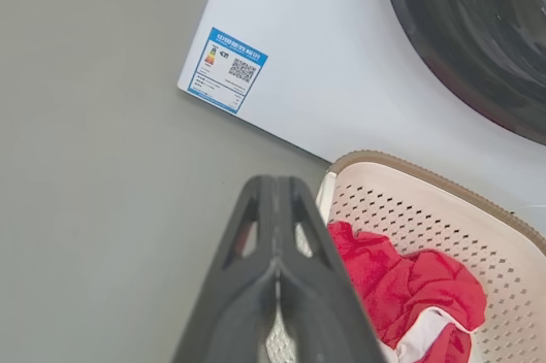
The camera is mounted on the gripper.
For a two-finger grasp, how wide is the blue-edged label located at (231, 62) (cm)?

The blue-edged label located at (231, 62): about 7cm.

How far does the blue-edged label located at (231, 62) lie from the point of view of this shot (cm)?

Around 57cm.

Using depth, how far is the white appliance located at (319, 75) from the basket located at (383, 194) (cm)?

It comes to 15cm.

